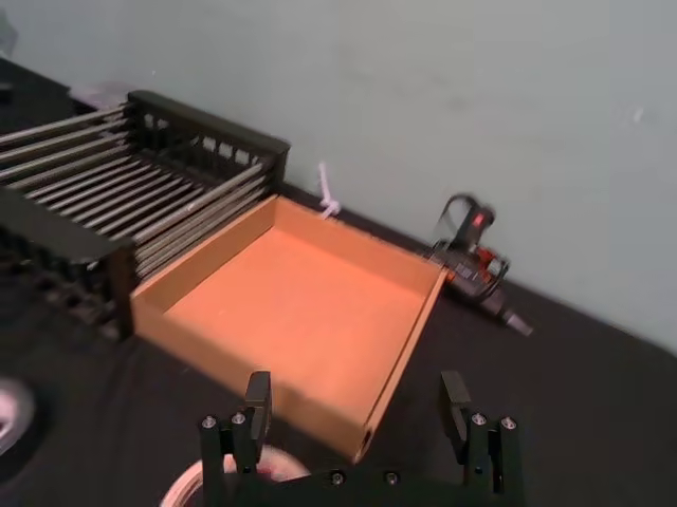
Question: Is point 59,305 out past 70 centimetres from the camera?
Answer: no

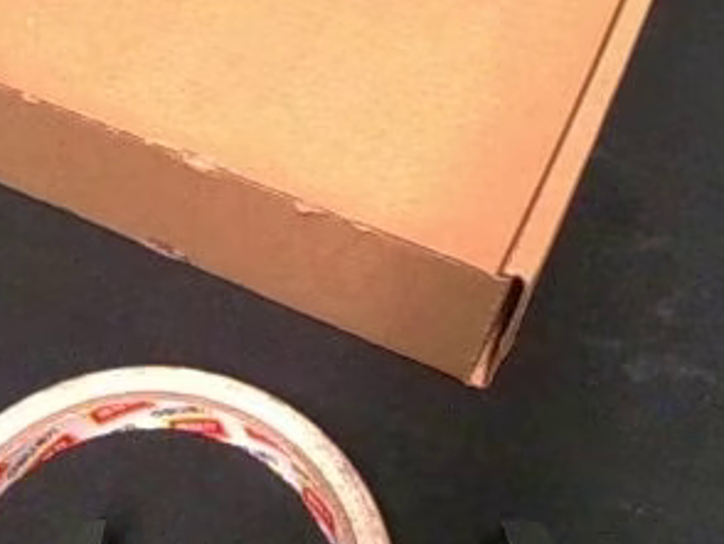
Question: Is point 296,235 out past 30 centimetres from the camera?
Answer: no

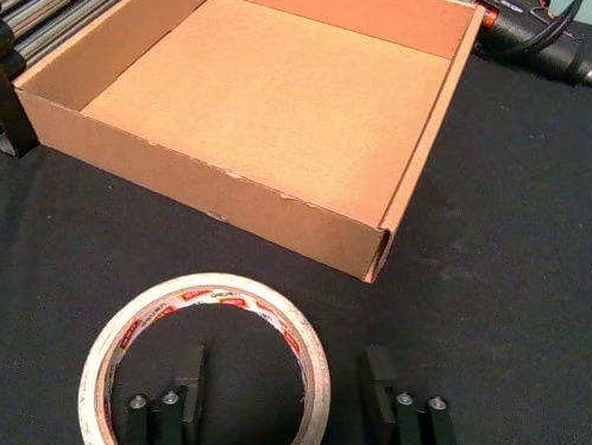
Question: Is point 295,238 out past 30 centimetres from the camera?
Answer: no

